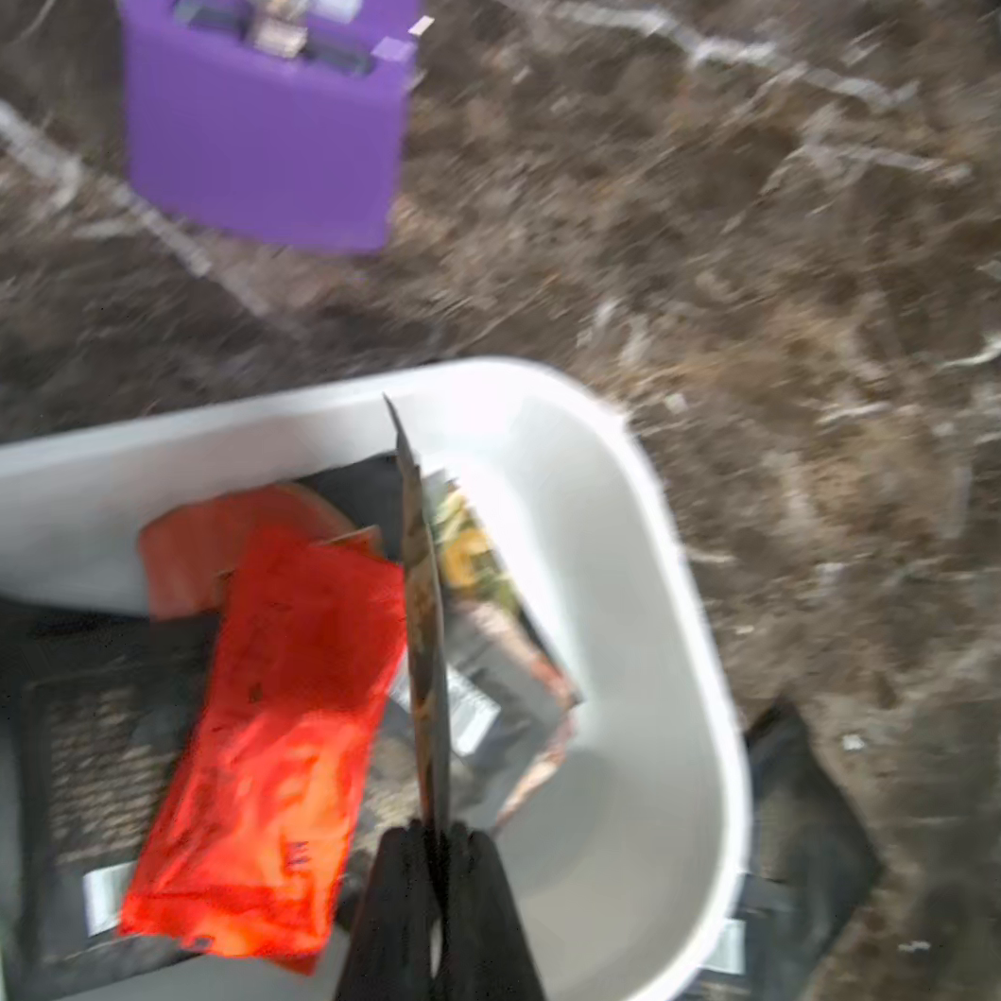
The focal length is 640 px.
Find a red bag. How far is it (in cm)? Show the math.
Location: (238, 872)
Edges: (197, 729), (365, 777)
Apparent size = √((365 - 197)² + (777 - 729)²) = 175 px
True size ≈ 4.7 cm
Depth = focal length × true size / apparent size = 640 × 4.7 / 175 = 17.2 cm
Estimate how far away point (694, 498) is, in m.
0.276
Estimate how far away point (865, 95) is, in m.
0.376
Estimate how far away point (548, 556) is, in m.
0.232
